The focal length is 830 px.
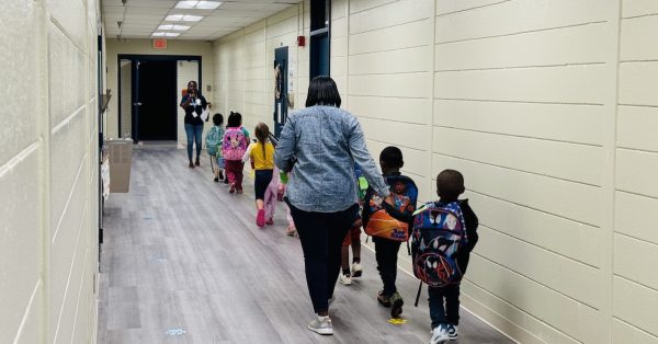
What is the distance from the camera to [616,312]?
143 inches

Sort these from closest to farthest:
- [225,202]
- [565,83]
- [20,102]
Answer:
[20,102] < [565,83] < [225,202]

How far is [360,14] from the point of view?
782cm

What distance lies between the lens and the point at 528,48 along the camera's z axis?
14.8 ft

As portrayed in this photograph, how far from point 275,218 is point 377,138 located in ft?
6.79

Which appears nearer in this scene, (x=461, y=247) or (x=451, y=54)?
(x=461, y=247)

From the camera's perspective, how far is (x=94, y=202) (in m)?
3.91

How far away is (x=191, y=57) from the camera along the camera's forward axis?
65.5ft

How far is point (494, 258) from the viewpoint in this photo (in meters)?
4.92

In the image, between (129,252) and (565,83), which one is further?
(129,252)

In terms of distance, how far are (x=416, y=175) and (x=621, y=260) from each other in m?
2.77

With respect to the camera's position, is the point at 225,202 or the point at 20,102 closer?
the point at 20,102

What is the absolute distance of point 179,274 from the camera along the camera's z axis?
6082mm

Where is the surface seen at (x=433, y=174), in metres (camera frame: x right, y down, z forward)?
(0.75, 0.02, 5.89)

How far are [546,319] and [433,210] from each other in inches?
31.8

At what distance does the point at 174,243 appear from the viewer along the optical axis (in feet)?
23.9

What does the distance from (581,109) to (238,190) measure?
24.1 ft

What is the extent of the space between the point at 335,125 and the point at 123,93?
1657 centimetres

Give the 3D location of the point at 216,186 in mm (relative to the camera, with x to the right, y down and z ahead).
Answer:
(-1571, 207, 11562)

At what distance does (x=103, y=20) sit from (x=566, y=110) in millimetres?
11037

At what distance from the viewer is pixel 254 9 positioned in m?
11.7

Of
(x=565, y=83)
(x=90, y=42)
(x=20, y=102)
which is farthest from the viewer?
(x=565, y=83)

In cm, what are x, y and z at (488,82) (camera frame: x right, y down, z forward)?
(96, -54, 499)
